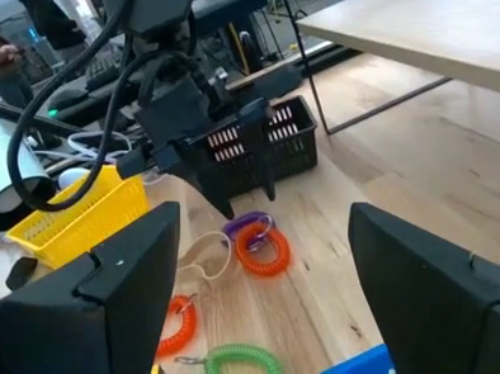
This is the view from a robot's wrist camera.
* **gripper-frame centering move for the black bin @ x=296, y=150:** 2.6 inches right / 4.1 inches down
